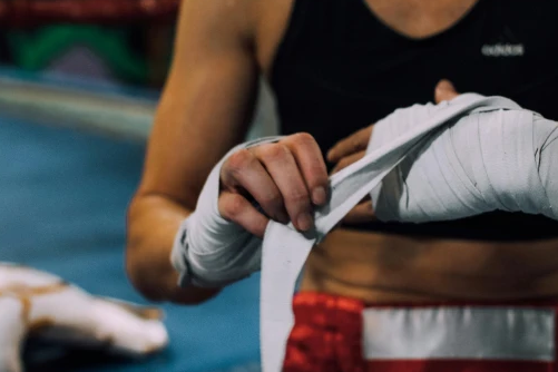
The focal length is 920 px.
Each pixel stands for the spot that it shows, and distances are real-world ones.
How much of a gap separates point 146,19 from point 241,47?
1348 mm

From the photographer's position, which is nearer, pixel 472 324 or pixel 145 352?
pixel 472 324

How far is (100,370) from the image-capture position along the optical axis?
1.13 meters

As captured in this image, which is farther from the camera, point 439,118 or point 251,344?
point 251,344

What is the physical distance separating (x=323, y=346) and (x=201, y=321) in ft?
1.53

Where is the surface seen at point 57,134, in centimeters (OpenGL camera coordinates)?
(-70, 16, -291)

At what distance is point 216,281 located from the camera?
780 millimetres

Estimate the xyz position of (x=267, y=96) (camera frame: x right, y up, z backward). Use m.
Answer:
(-0.02, 0.17, -1.75)

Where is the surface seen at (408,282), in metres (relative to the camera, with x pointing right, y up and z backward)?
(0.12, -0.09, -0.87)

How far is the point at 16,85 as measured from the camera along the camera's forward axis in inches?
134

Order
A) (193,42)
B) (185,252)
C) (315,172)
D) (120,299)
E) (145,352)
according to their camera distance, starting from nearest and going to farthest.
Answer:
(315,172) < (185,252) < (193,42) < (145,352) < (120,299)

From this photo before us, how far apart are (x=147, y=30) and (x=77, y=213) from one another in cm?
202

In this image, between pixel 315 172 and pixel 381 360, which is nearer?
pixel 315 172

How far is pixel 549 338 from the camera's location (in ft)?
2.67

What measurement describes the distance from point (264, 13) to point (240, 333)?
1.59ft

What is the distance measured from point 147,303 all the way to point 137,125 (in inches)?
55.1

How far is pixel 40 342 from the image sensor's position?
1.11 meters

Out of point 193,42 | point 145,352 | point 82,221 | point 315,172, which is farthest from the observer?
point 82,221

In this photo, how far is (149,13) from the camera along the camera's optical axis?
2237 mm

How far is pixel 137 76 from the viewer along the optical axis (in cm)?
396

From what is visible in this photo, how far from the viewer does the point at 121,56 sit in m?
4.02

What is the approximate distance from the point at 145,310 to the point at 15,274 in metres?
0.19

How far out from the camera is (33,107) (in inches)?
128
